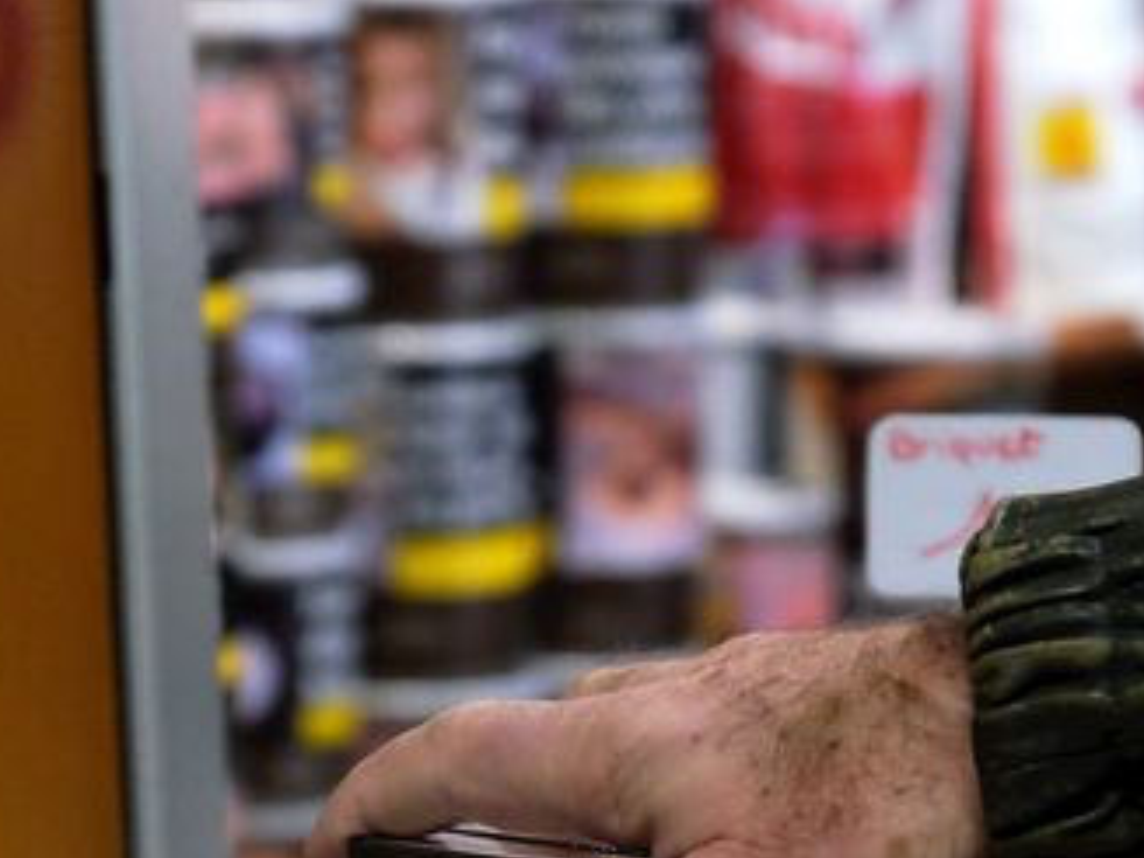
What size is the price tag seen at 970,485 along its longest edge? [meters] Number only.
0.06
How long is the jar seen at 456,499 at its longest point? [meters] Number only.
0.13
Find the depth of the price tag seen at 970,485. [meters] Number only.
1.04
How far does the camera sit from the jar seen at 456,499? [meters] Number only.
1.81
